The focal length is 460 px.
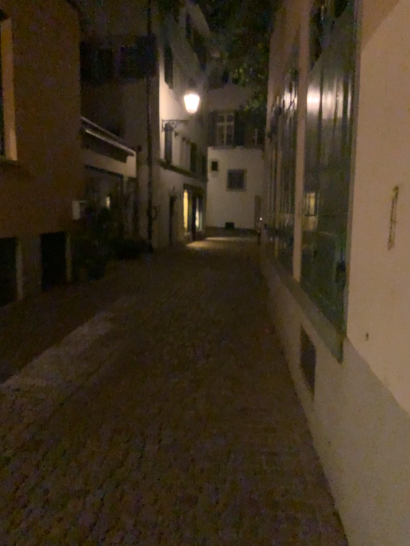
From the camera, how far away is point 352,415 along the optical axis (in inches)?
78.7

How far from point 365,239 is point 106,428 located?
2222mm

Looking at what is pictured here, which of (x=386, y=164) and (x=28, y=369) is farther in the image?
(x=28, y=369)

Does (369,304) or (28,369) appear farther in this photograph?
(28,369)

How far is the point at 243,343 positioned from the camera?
16.4 feet

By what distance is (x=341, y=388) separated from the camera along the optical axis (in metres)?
2.21

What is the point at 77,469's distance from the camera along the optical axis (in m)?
2.69

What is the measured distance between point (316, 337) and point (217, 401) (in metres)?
1.03

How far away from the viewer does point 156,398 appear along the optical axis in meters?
3.62

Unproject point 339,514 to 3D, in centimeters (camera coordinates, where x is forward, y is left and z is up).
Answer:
(217, -64, -116)

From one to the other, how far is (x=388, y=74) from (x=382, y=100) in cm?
9

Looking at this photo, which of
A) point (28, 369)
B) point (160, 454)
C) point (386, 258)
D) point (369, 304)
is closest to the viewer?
point (386, 258)

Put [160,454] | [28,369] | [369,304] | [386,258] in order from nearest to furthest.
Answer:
[386,258]
[369,304]
[160,454]
[28,369]

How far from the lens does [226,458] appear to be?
2.75 metres

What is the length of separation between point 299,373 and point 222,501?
1.34 m

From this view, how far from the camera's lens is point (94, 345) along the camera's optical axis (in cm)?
491

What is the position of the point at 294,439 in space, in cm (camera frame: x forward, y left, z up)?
(296, -58, -111)

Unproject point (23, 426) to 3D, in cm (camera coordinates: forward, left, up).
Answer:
(320, 125, -111)

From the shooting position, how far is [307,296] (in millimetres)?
3188

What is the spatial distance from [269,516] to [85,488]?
3.27ft

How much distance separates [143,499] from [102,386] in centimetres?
159

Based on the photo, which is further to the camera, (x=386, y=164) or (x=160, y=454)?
(x=160, y=454)

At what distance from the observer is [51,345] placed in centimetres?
486
